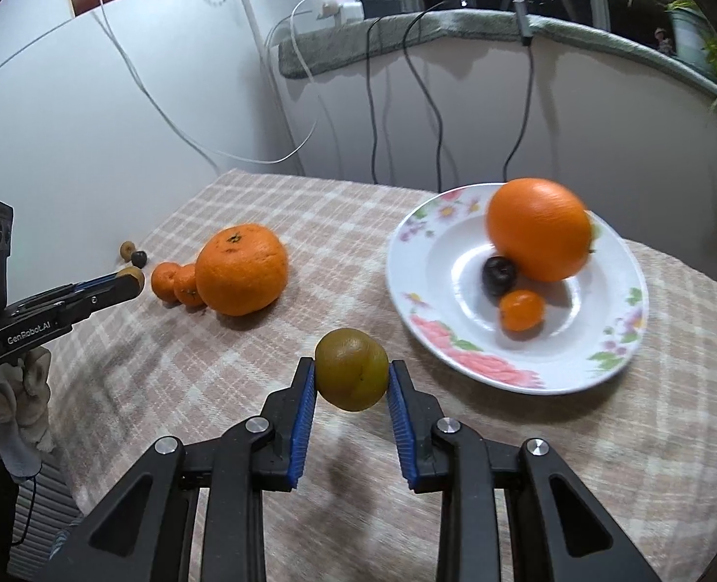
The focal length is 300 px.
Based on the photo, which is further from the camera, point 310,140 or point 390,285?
point 310,140

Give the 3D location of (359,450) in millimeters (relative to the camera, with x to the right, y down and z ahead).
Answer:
(1, 83, 142)

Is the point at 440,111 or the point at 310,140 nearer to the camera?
the point at 440,111

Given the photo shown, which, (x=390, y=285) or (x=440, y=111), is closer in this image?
(x=390, y=285)

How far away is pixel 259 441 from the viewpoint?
2.79 inches

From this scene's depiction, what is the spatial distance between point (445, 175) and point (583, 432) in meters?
0.435

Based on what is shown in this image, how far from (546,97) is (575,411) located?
1.222 ft

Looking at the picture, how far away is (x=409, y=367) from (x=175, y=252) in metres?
0.305

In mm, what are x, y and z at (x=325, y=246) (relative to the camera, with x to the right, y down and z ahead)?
(-29, -39, 261)

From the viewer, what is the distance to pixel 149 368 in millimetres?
200

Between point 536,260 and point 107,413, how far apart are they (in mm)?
338

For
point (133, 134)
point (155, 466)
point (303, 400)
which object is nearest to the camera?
point (155, 466)

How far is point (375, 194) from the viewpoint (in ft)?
0.996

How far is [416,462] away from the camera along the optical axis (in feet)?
0.228

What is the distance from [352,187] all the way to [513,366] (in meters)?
0.256

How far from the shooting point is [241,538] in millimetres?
40

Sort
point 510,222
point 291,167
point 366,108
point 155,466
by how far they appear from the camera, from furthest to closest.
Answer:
1. point 291,167
2. point 366,108
3. point 510,222
4. point 155,466

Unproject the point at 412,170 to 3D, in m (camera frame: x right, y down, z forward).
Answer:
(0.094, -0.208, 0.487)

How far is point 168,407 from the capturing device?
0.568 feet

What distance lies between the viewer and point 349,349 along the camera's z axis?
11.1 cm

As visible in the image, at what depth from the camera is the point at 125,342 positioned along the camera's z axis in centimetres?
22.7

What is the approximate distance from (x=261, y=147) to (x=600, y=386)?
60.9 cm

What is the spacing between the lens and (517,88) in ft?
0.952
